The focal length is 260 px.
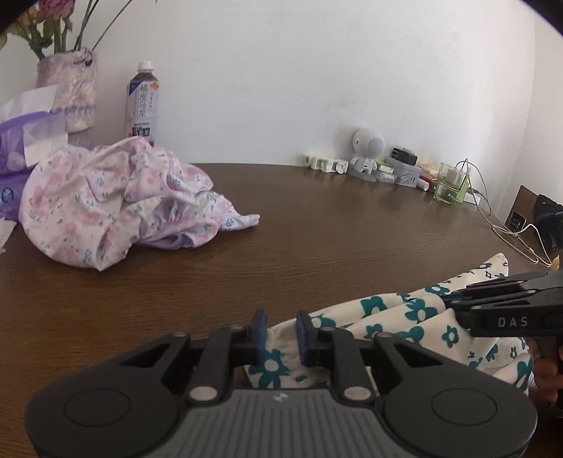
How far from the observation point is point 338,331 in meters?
0.101

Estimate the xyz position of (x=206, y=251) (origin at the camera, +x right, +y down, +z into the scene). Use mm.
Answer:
(-75, -3, 252)

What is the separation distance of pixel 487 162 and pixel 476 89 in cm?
40.1

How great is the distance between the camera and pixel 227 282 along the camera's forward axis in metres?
0.220

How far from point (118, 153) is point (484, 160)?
135.3 cm

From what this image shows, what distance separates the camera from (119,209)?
0.702 ft

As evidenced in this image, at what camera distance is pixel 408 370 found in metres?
0.065

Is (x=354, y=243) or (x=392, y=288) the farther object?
(x=354, y=243)

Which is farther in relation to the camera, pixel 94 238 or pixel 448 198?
pixel 448 198

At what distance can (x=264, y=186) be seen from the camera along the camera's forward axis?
0.443 metres

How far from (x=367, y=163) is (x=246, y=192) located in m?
0.377

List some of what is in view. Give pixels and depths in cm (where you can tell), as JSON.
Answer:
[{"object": "white robot-shaped speaker", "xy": [366, 148], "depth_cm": 59.3}, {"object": "brown wooden table", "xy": [316, 229], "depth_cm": 33.6}, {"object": "green glass", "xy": [450, 186]}, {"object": "tea bottle", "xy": [140, 102], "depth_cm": 35.1}, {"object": "crumpled pink floral garment", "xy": [105, 200], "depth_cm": 21.1}]

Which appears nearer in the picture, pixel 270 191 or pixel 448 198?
pixel 270 191

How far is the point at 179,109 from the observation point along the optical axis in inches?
17.25

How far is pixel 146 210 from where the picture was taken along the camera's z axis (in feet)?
0.657

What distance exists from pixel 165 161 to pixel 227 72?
0.339 metres

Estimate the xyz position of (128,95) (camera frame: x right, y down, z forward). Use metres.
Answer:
(-0.271, -0.283, 0.340)

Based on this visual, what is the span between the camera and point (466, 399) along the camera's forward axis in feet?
0.155
